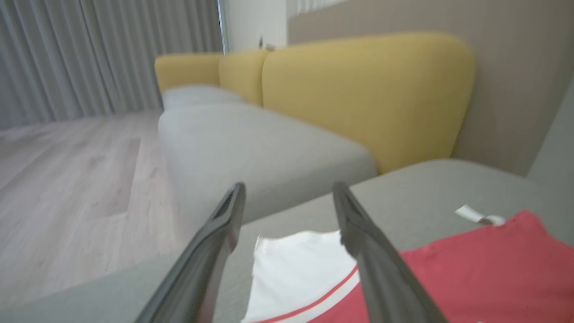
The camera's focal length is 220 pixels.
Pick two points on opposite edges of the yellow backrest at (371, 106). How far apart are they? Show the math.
Physical size: about 46.4 cm
Opposite edges: (364, 37), (378, 166)
Size in the image = sqrt((378 - 364)^2 + (166 - 37)^2) = 130 px
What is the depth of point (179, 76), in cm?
236.4
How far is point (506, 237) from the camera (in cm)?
27.6
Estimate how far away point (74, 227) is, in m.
0.875
